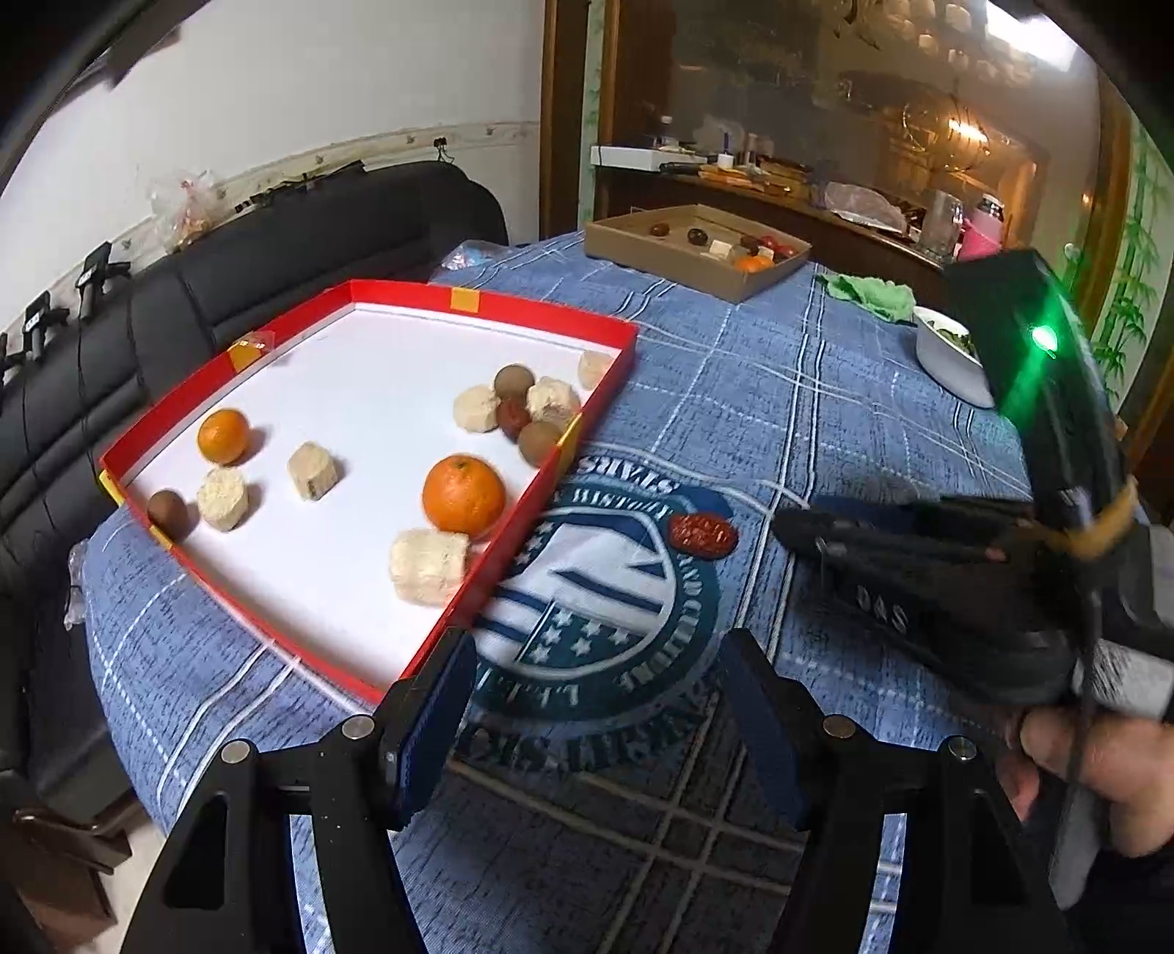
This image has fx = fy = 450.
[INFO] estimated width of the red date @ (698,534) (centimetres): 1.9
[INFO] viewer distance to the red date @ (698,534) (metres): 0.182
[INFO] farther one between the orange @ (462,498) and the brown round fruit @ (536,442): brown round fruit
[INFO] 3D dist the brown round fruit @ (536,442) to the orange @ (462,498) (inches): 2.1
